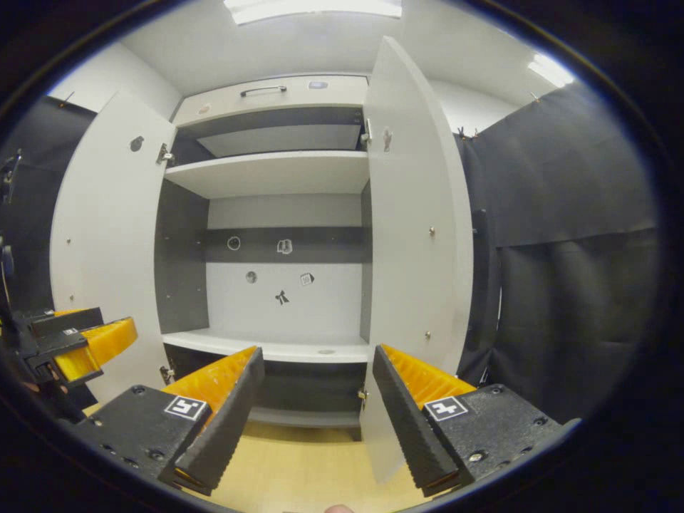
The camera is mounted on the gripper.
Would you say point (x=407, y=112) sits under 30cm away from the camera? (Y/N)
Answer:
Y
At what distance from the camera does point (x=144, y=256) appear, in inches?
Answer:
14.1in
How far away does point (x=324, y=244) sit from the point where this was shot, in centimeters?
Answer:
69.6cm
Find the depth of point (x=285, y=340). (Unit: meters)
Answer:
0.590m
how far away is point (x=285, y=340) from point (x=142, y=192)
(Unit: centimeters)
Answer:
56.9cm
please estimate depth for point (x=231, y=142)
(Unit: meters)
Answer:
0.534m
